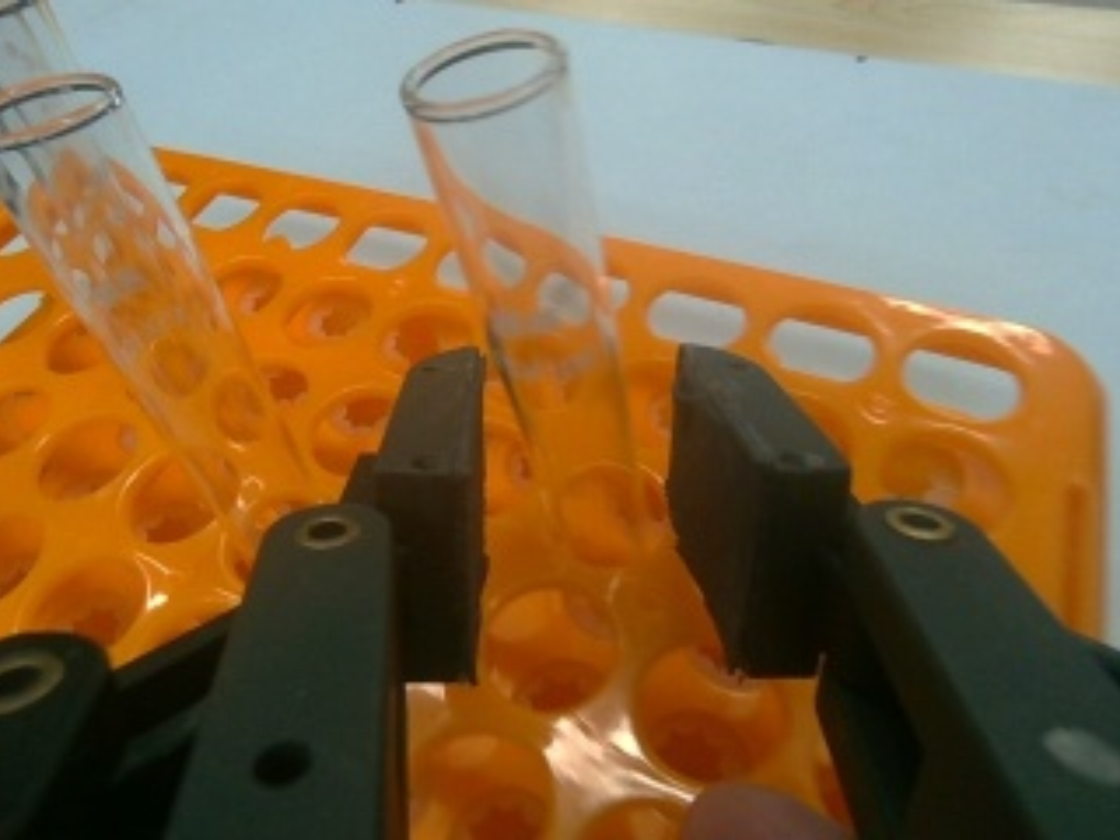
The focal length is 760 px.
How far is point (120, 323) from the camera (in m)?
0.084
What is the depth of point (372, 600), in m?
0.063
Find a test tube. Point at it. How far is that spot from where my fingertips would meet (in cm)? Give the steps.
Where the fingertips would meet: at (583, 477), depth ≈ 11.2 cm
Test tube: at (68, 166), depth ≈ 7.1 cm
Forward = object depth − fingertip depth = 7.1 − 11.2 = -4.1 cm
Right of the fingertips ≈ -5.2 cm
Down from the fingertips ≈ -3.2 cm
Distance = √(forward² + right² + down²) = √((-4.1)² + (-5.2)² + (-3.2)²) = 7.4 cm
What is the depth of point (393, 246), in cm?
16.6
